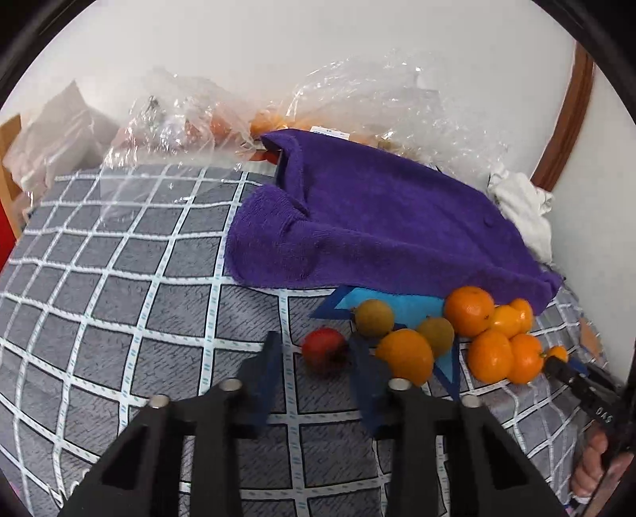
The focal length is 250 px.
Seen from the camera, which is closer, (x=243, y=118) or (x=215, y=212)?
(x=215, y=212)

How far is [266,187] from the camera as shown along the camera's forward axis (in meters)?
0.15

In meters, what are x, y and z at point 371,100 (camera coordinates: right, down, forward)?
(0.095, -0.293, 0.323)

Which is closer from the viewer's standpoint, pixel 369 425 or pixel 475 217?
pixel 369 425

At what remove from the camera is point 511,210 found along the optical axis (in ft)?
1.08

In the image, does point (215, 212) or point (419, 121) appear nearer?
point (215, 212)

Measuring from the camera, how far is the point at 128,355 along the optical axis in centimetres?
9.7

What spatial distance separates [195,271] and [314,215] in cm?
10.8

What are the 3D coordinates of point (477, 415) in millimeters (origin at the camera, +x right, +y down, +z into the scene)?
(53, 45, 56)

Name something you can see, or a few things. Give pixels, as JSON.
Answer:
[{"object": "plain white wall", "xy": [318, 60]}]

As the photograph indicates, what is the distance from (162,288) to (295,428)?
109 millimetres

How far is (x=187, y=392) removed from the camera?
0.10 m

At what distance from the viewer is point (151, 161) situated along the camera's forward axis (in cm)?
19.6

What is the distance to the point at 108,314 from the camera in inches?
4.16

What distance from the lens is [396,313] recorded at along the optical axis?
16.0 cm

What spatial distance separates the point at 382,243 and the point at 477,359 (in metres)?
0.10

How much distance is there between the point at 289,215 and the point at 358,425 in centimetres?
11.9

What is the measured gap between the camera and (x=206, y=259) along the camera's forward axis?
14.8 cm
